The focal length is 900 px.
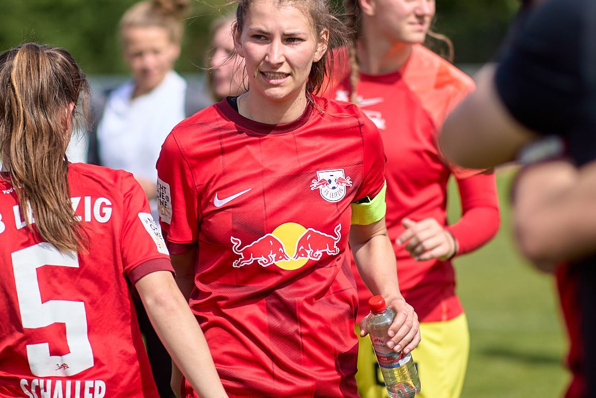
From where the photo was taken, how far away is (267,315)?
2984mm

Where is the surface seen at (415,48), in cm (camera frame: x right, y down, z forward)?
(54, -69, 415)

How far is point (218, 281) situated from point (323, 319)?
0.37m

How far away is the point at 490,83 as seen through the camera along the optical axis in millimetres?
1730

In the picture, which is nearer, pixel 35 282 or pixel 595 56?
pixel 595 56

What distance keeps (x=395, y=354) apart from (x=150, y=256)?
982mm

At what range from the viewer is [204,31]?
51.3 m

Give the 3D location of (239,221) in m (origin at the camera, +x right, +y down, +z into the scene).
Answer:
(-0.19, 0.07, 2.97)

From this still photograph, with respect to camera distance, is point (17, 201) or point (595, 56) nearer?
point (595, 56)

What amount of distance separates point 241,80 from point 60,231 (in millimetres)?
1046

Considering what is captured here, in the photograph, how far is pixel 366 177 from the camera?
125 inches

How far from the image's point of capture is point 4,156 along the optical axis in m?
2.77

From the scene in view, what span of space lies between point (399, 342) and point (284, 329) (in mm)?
399

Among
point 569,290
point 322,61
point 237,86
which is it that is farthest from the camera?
point 237,86

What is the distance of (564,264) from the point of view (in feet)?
6.40

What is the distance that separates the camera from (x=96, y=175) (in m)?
2.80

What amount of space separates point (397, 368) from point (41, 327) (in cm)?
143

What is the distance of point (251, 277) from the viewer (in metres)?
2.99

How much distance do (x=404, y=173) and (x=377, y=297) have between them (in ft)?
2.85

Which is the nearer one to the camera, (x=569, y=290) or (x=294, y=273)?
(x=569, y=290)

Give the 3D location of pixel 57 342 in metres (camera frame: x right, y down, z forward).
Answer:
(-0.71, 0.43, 2.68)

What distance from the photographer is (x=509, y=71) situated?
166 cm

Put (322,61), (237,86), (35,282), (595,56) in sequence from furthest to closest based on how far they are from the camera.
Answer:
(237,86)
(322,61)
(35,282)
(595,56)
